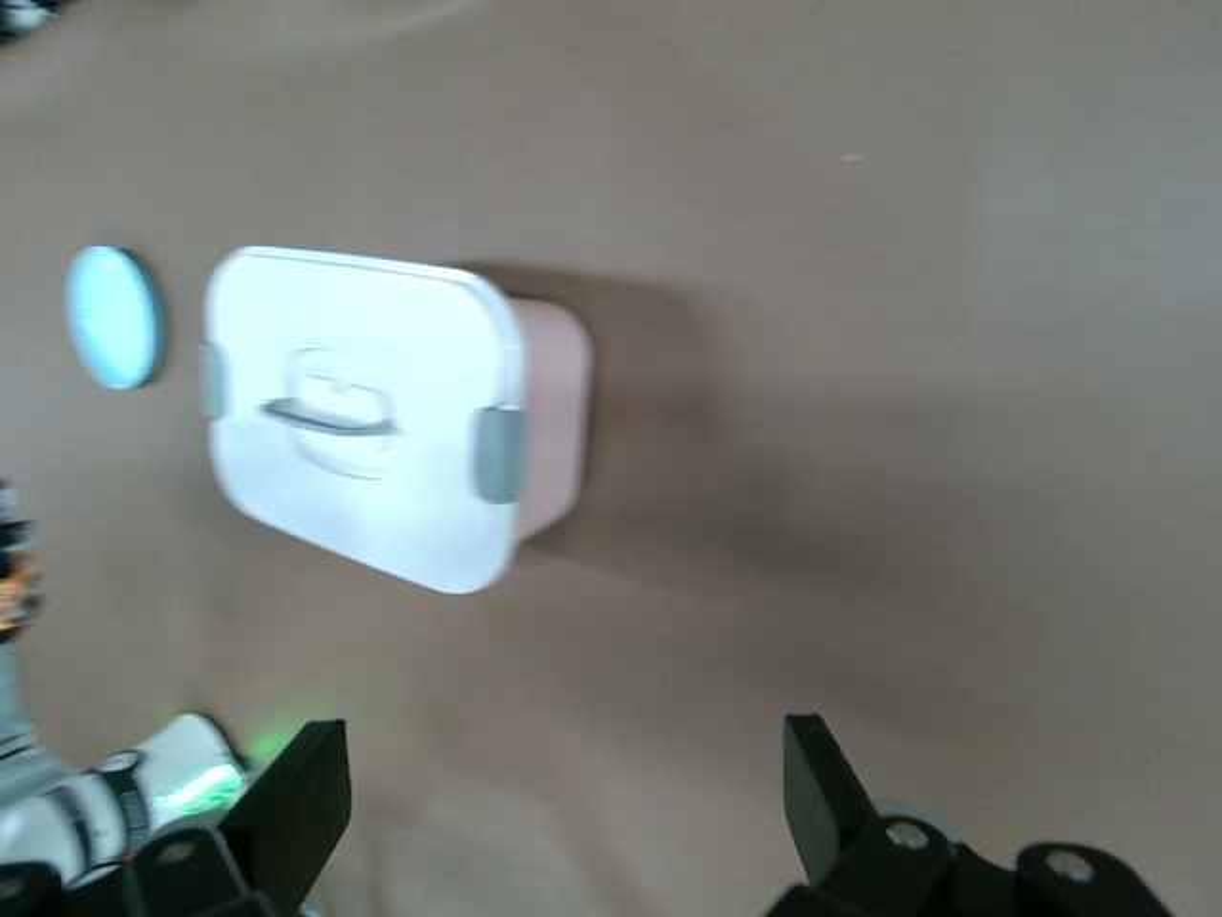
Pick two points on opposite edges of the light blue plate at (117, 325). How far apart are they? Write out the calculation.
Real span ≈ 18.1 cm
Edges: (108, 247), (121, 388)
Span in pixels = √((121 - 108)² + (388 - 247)²) = 142 px
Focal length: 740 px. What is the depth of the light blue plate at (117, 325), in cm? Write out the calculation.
Depth = focal length × real span / span in pixels = 740 × 18.1 / 142 = 94.3 cm
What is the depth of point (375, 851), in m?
0.917
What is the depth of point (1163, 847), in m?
0.479
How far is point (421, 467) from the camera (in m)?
0.541
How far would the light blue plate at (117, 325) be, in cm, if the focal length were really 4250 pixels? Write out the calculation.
Depth = focal length × real span / span in pixels = 4250 × 18.1 / 142 = 541.7 cm
